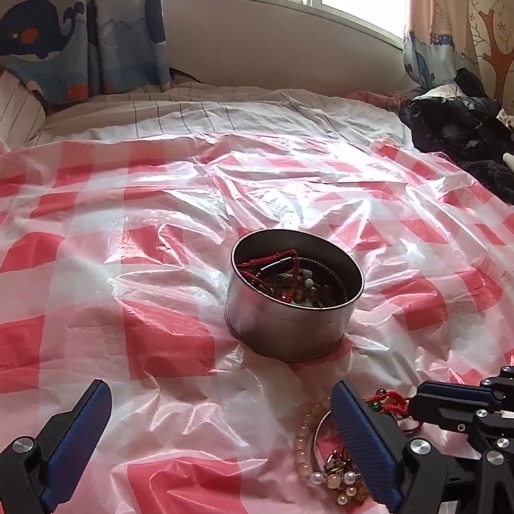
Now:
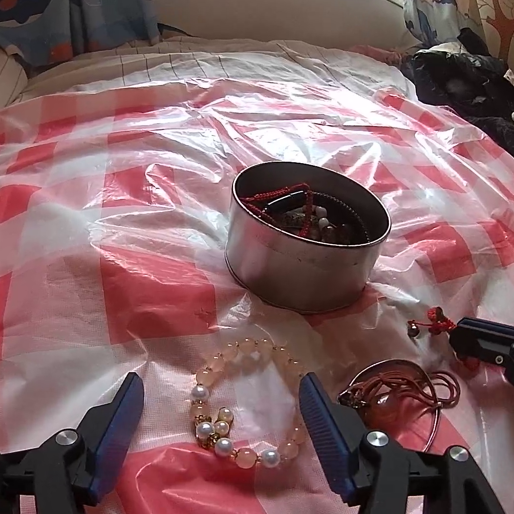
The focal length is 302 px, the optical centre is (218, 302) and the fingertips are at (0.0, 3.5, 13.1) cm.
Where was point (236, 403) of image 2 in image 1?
[228, 429]
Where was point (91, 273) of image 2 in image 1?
[115, 323]
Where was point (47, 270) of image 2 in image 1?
[77, 317]
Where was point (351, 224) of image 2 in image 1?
[331, 285]
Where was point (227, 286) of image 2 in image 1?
[224, 338]
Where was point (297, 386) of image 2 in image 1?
[278, 419]
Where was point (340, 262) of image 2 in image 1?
[316, 321]
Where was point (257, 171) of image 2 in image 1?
[253, 239]
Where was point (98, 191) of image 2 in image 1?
[117, 247]
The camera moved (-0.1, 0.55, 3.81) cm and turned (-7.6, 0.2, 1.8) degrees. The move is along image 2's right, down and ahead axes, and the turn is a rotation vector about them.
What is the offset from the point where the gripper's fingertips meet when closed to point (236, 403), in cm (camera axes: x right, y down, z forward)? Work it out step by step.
In image 1: (228, 429)
Lens distortion: too large to triangulate
Depth ≈ 12.3 cm
Right of the camera ≈ 0.7 cm
Down from the camera ≈ 4.3 cm
Offset = (right, down, depth) - fingertips = (0.7, 4.3, 12.3) - (0.0, 3.5, 13.1) = (0.7, 0.8, -0.8) cm
Between the fingers? yes
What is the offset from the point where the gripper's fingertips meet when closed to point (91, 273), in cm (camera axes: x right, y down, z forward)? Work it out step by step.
In image 1: (115, 323)
Lens distortion: too large to triangulate
Depth ≈ 13.9 cm
Right of the camera ≈ -6.3 cm
Down from the camera ≈ -1.4 cm
Offset = (right, down, depth) - fingertips = (-6.3, -1.4, 13.9) - (0.0, 3.5, 13.1) = (-6.3, -4.9, 0.8) cm
Between the fingers? no
